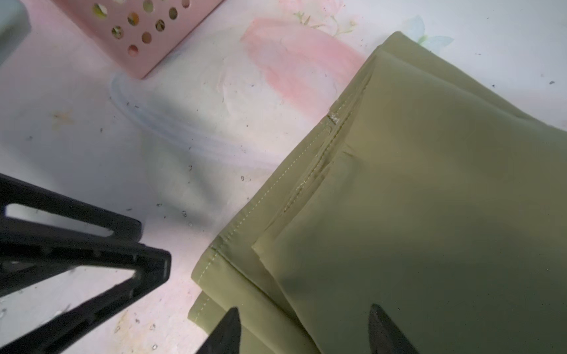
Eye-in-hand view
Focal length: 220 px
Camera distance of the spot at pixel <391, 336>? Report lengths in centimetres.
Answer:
7.3
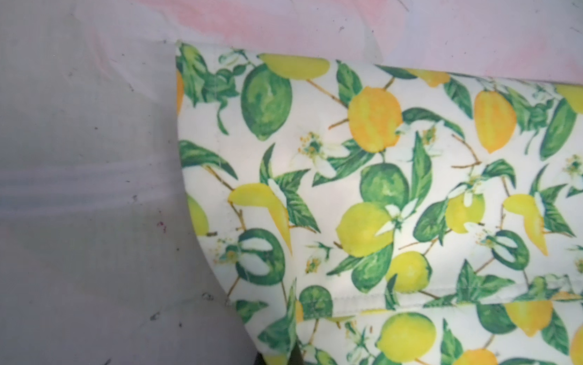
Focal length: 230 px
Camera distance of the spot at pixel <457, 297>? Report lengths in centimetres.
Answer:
10.5
